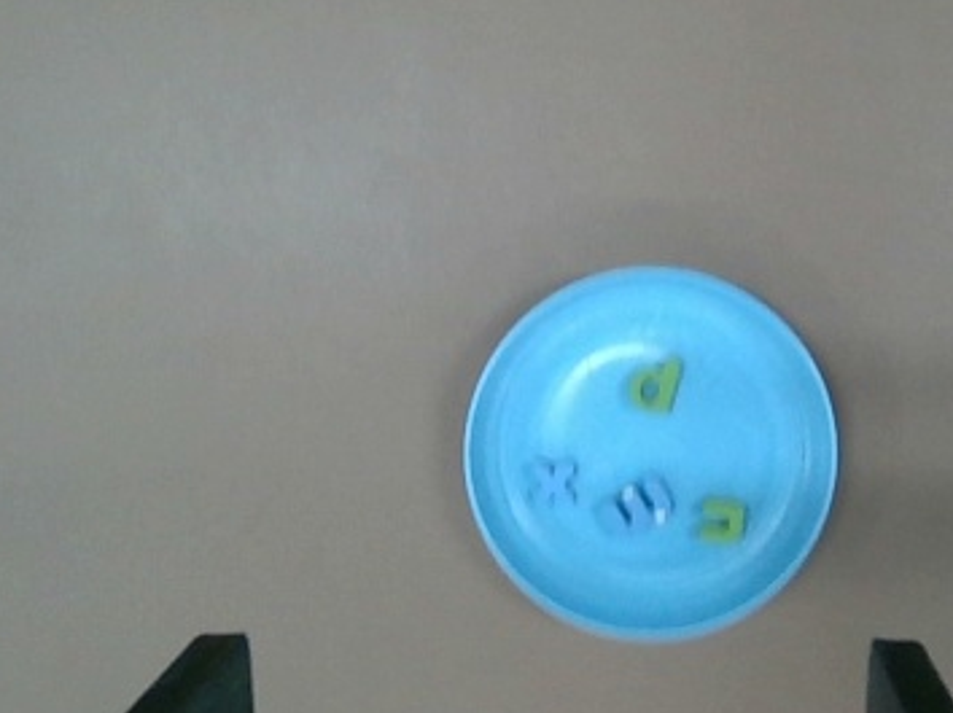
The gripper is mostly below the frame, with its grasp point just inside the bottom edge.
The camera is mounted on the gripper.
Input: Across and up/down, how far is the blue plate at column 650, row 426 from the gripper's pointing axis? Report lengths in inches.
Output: It's 0.9 inches to the right and 1.6 inches down in the gripper's frame.
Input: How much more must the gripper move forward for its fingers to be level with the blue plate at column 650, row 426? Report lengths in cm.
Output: I'd say 41.2 centimetres.
